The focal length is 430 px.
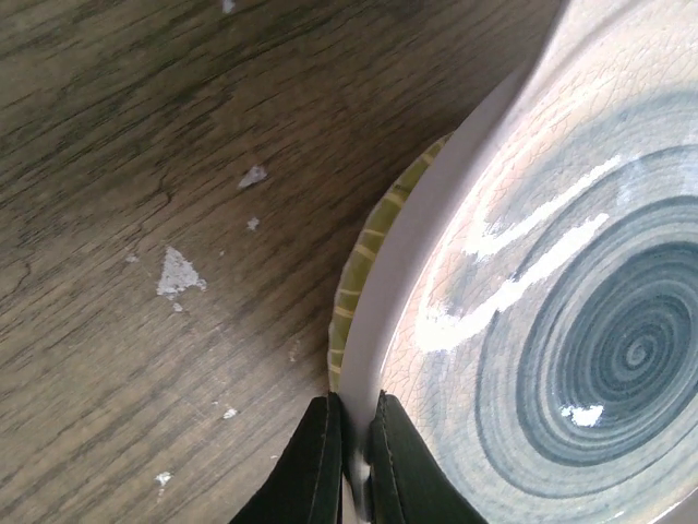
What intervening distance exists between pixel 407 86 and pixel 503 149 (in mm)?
97

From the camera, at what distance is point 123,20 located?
4.81 inches

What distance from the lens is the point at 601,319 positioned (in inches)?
4.56

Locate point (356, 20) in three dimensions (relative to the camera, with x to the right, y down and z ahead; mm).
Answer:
(1, -88, 153)

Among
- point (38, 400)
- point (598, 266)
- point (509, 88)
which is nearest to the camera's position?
point (509, 88)

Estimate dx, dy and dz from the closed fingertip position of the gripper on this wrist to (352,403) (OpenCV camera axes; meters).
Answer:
(-0.001, -0.008, -0.012)

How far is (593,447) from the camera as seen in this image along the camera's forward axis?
5.10 inches

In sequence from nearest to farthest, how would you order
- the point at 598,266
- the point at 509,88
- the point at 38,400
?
the point at 509,88
the point at 598,266
the point at 38,400

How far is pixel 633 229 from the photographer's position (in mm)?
110

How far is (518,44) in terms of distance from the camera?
0.19 meters

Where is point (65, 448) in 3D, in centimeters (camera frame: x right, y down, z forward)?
(-9.6, 6.1, 14.1)

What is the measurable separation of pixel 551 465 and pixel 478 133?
10.0 cm

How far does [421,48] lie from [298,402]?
151 millimetres

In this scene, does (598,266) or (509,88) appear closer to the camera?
(509,88)

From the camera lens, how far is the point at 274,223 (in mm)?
156

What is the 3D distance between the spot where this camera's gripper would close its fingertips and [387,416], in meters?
0.02

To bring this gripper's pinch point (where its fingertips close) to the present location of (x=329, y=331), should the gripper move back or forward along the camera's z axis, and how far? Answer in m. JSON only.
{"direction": "forward", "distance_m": 0.075}

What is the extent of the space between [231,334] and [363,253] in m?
0.06

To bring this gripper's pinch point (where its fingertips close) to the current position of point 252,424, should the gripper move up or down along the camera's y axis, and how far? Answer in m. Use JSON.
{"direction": "down", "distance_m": 0.029}

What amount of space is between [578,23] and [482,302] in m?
0.06

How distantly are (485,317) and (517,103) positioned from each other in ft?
0.15

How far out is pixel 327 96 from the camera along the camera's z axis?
154 mm

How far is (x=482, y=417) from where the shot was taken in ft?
0.36

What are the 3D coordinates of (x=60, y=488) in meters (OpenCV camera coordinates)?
(-0.099, 0.075, 0.143)

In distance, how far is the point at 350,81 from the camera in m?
0.16

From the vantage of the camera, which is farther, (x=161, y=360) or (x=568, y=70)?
(x=161, y=360)

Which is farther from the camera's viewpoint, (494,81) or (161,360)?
(494,81)
